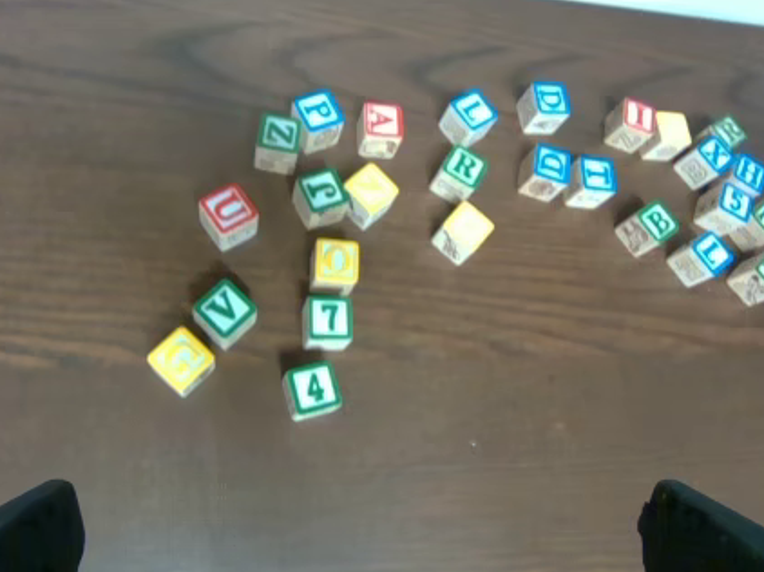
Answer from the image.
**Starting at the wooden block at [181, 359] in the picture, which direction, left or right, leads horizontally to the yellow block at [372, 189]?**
Right.

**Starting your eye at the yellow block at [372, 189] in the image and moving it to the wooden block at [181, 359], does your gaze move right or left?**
Left.

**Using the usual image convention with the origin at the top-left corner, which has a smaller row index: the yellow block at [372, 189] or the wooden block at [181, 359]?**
The yellow block.

